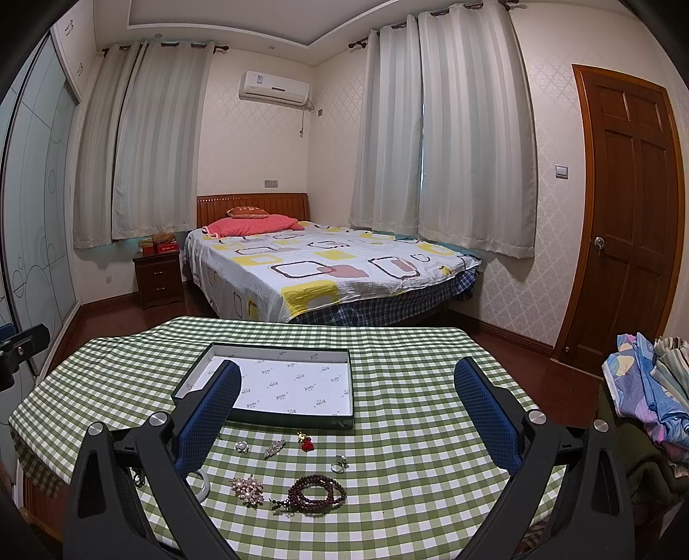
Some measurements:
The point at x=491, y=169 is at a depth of 145.6 cm.
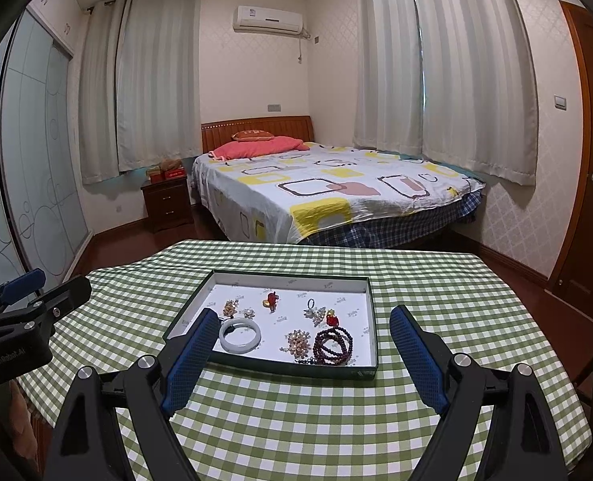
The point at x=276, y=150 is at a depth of 223.0 cm.
